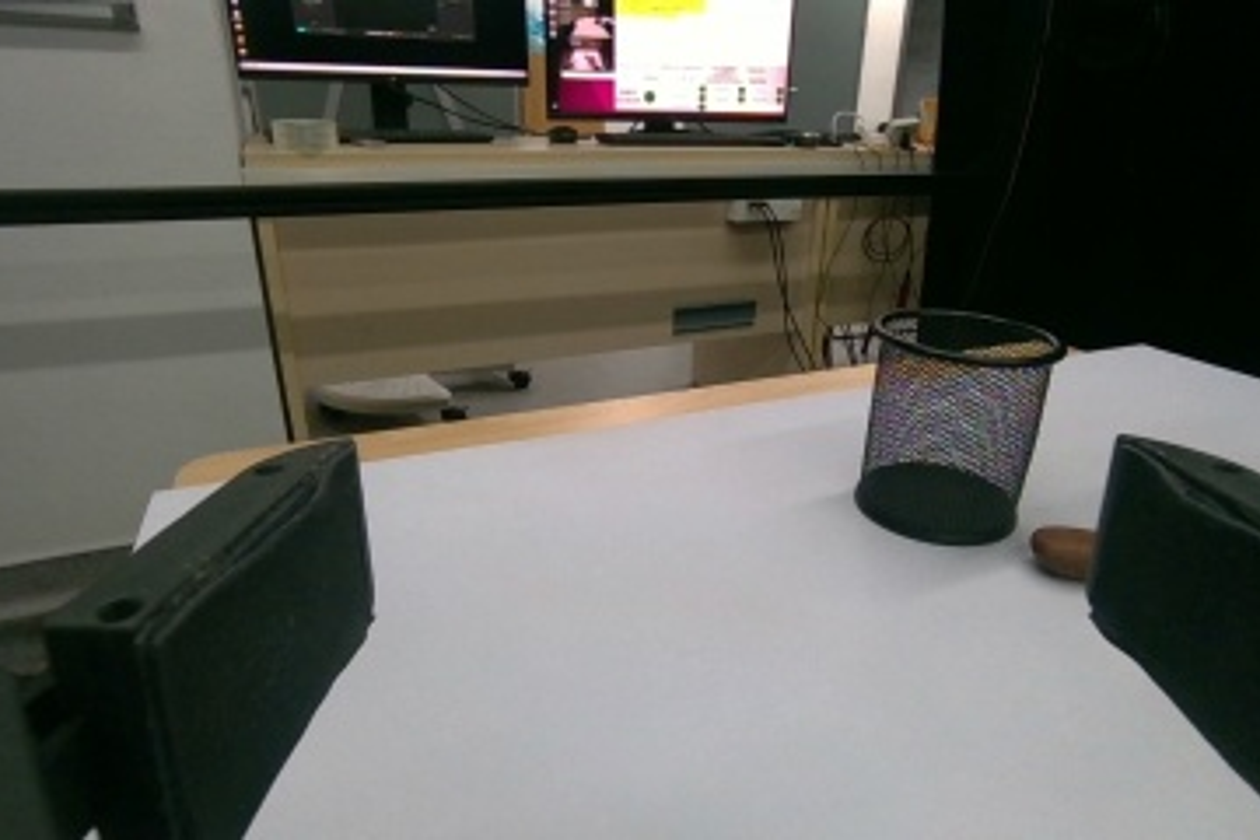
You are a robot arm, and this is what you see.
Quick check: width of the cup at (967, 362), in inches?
3.0 inches
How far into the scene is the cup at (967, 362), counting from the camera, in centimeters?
33.6 centimeters
